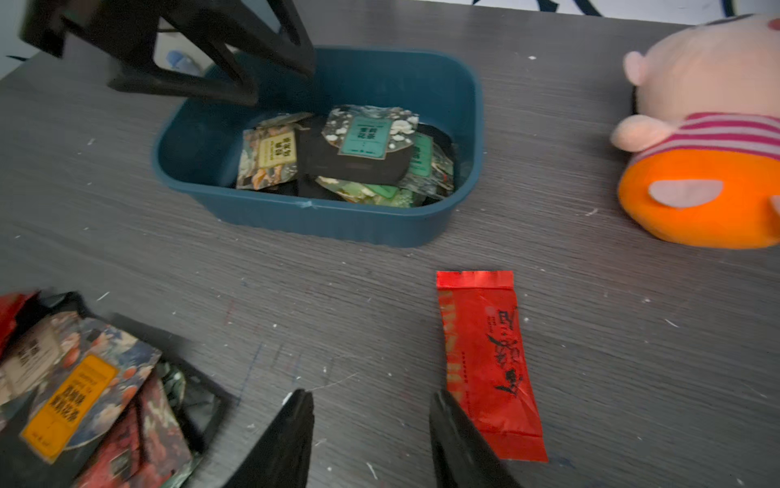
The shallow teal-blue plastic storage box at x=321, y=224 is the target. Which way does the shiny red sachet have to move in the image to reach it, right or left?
Left
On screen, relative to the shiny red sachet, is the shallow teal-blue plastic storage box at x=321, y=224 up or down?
Up
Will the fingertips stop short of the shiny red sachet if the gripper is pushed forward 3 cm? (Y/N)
Y
